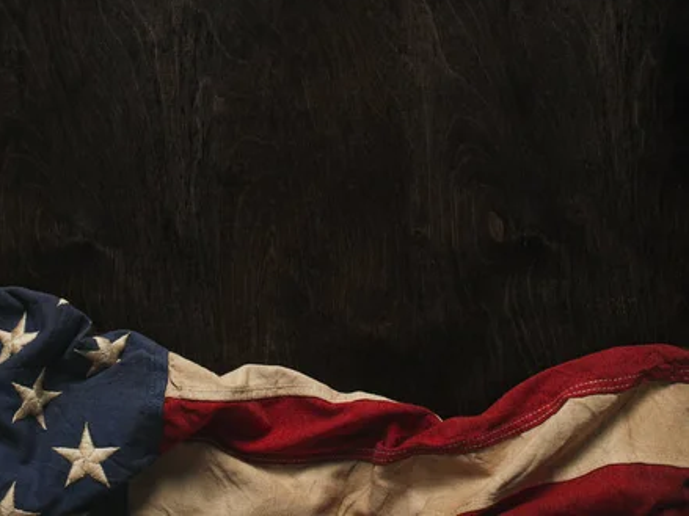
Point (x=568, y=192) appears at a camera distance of 1.3 m.
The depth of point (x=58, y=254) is 1.3 m.
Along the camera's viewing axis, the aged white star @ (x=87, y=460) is 1.2 m out.
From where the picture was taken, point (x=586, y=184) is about 1.3 m away.
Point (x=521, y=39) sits 1.3 m from the camera.
